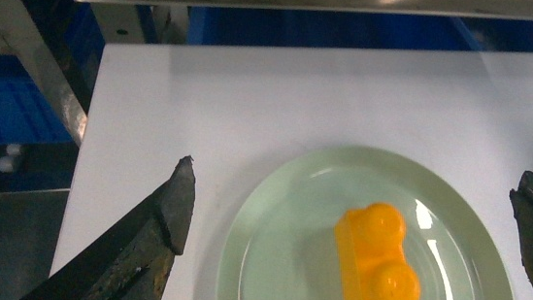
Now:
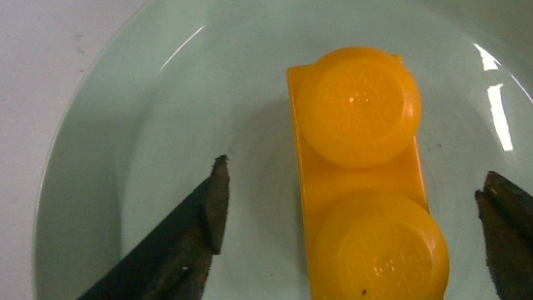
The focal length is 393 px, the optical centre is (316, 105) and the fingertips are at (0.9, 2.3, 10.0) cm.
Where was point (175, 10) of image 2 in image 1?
[278, 179]
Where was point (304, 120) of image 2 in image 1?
[364, 229]
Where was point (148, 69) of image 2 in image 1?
[262, 208]
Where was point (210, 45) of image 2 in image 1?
[290, 197]
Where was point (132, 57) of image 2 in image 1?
[257, 201]
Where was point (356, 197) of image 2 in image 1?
[381, 264]
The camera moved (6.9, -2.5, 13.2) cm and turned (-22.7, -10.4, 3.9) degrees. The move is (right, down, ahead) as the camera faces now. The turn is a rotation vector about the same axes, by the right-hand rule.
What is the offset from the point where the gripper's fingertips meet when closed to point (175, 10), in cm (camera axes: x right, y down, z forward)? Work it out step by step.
Match in image 1: (278, 179)
Lens distortion: small
Without the rotation = (278, 179) rotated by (22.7, 10.4, -3.9) degrees = (350, 21)
Disparity in x = 350 - 175 = 175 px
Pixels from centre = 350 - 316 = 34 px
Depth = (focal length * move right - pixels from centre * move ahead) / disparity = (393 * 6.9 - 34 * 13.2) / 175 = (2711.7 - 448.8) / 175 = 2262.9 / 175 = 12.9 cm
Right of the camera = (x - centre x) * depth / focal length = (175 - 316) * 12.9 / 393 = -4.6 cm
Down from the camera = (y - centre y) * depth / focal length = (10 - 105) * 12.9 / 393 = -3.1 cm
From the fingertips = (right, down, depth) - fingertips = (-4.6, -3.1, 12.9) - (0.9, 2.3, 10.0) = (-5.5, -5.4, 2.9) cm
Between the fingers? no
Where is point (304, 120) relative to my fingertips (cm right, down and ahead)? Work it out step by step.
Match in image 1: (364, 229)
Lens distortion: small
Without the rotation = (364, 229) rotated by (22.7, 10.4, -3.9) degrees = (439, 65)
Disparity in x = 439 - 304 = 135 px
Pixels from centre = 439 - 316 = 123 px
Depth = (focal length * move right - pixels from centre * move ahead) / disparity = (393 * 6.9 - 123 * 13.2) / 135 = (2711.7 - 1623.6) / 135 = 1088.1 / 135 = 8.1 cm
Right of the camera = (x - centre x) * depth / focal length = (304 - 316) * 8.1 / 393 = -0.2 cm
Down from the camera = (y - centre y) * depth / focal length = (120 - 105) * 8.1 / 393 = 0.3 cm
From the fingertips = (right, down, depth) - fingertips = (-0.2, 0.3, 8.1) - (0.9, 2.3, 10.0) = (-1.1, -2.0, -1.9) cm
Between the fingers? no
